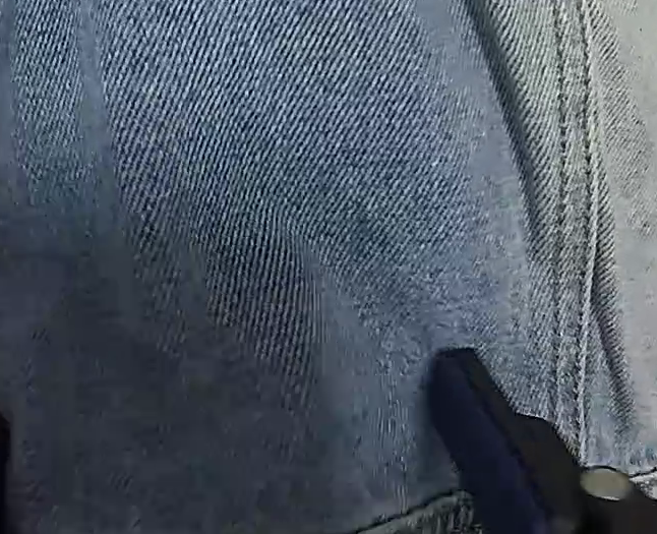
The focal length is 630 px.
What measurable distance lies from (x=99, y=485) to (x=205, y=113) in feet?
0.185

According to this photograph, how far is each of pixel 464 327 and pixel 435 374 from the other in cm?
1.0

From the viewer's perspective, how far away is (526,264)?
0.383 ft

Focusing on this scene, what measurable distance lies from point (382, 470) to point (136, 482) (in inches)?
1.56

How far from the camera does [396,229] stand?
3.82 inches

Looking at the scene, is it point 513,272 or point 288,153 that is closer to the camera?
point 288,153

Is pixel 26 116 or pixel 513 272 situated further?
pixel 513 272

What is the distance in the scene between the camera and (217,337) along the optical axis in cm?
8.7

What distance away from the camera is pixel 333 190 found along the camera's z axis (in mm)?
92

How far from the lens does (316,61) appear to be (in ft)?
0.290

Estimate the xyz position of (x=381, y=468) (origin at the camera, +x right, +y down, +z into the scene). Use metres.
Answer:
(0.009, 0.033, 0.100)

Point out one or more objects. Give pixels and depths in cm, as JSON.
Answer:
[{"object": "small blue denim jacket", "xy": [341, 26], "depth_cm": 8.9}]

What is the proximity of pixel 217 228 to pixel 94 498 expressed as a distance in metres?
0.044

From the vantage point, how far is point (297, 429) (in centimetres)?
9.3

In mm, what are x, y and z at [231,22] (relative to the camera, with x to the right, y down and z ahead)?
(-13, -35, 83)

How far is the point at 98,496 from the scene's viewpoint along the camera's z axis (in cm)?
8.3

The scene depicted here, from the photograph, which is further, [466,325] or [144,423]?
[466,325]

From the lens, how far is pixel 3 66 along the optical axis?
0.075m
